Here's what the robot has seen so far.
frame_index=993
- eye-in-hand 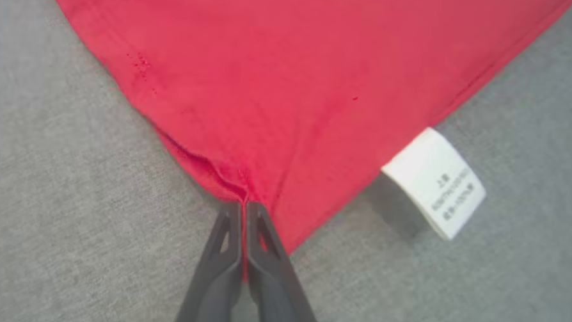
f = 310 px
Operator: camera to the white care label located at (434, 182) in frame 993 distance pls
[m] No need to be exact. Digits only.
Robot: 0.11
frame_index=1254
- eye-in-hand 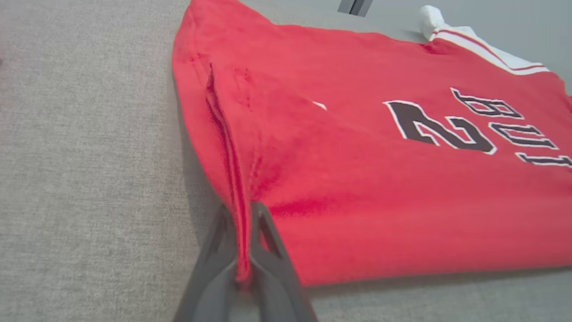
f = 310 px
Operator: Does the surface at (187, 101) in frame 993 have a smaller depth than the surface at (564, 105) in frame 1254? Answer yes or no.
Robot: Yes.
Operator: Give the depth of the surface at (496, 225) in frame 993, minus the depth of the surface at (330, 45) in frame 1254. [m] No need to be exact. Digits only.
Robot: -0.12
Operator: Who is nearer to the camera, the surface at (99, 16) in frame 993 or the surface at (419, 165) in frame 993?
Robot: surface at (419, 165) in frame 993
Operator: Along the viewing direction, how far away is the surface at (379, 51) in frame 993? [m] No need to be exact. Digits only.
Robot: 0.15
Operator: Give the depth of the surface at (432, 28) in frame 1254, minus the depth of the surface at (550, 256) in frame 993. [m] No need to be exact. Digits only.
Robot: 0.21
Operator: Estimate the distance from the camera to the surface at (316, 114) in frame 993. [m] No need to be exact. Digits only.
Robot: 0.13
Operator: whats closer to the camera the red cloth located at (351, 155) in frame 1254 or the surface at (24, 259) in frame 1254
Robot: surface at (24, 259) in frame 1254
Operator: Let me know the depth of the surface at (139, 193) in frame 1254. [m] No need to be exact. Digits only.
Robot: 0.13
